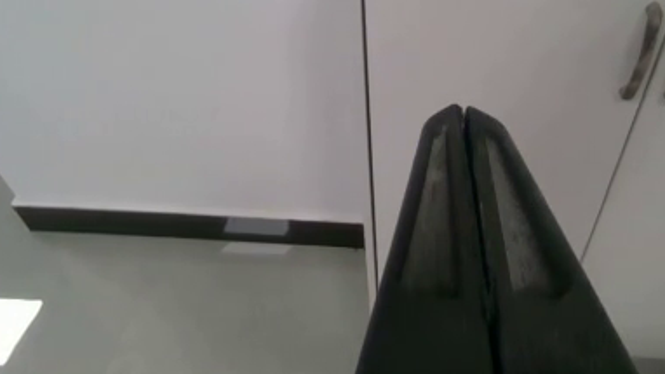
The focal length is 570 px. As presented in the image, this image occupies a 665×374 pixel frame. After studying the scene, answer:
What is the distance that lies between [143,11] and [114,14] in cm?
4.3

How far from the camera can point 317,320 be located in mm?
995

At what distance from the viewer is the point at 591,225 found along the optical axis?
2.049 ft

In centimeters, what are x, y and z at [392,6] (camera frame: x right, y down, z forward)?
(5.0, -15.1, 46.4)

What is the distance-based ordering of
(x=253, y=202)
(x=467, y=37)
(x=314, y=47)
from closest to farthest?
(x=467, y=37) < (x=314, y=47) < (x=253, y=202)

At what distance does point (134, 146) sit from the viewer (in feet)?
3.172

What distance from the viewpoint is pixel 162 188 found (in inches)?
40.92

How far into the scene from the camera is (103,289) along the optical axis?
1.074m

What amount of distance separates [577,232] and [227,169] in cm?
57.6

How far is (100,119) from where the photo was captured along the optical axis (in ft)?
3.050

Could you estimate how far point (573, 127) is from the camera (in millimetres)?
524

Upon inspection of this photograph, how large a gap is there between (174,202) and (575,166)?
0.728 m

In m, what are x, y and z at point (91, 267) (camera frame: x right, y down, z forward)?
(-0.424, 0.141, 1.101)

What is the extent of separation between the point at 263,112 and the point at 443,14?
447 millimetres

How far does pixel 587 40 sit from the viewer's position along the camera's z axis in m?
0.456

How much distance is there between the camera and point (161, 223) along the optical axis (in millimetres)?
1098

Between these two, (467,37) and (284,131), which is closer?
(467,37)

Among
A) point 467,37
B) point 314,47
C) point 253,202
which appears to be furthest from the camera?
point 253,202

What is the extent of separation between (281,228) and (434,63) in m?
0.619

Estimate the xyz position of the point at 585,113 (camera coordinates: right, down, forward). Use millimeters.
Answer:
(240, -69, 510)

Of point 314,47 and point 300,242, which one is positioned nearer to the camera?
point 314,47

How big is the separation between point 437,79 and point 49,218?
882mm

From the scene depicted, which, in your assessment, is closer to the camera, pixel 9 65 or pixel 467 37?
pixel 467 37
